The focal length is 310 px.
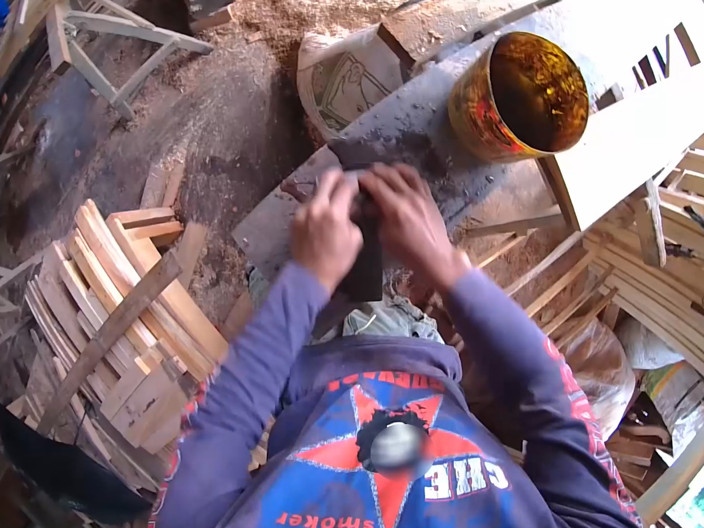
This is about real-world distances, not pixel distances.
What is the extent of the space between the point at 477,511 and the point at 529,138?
1.604ft

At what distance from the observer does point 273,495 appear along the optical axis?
0.204 meters

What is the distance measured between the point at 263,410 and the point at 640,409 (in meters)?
2.749

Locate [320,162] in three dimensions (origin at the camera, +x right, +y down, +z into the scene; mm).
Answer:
(-48, -151, 445)

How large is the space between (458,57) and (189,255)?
1.274 m

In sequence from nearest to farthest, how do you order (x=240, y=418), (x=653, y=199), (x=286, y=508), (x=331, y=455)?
(x=286, y=508)
(x=331, y=455)
(x=240, y=418)
(x=653, y=199)

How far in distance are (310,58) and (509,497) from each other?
3.943 feet

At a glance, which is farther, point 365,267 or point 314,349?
point 314,349

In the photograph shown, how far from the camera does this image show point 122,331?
28.60 inches

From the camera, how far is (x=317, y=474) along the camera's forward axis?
0.768 ft

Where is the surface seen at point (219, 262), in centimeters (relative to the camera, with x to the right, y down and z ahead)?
(-59.4, -0.8, 130.2)

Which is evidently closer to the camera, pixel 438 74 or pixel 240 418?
pixel 240 418

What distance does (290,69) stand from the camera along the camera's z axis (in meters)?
1.114

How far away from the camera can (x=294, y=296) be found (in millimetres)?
346

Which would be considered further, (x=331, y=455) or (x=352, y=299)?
(x=352, y=299)

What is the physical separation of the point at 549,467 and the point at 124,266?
42.19 inches

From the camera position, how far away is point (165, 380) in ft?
2.145

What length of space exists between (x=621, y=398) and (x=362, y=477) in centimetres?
188.9

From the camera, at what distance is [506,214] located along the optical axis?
132.0 centimetres

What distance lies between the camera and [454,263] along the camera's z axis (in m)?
0.354

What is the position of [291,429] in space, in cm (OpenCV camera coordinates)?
(-8.4, 21.9, 36.7)

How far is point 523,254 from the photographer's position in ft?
4.516

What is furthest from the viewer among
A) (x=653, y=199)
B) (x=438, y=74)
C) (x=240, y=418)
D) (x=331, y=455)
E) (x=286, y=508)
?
(x=653, y=199)
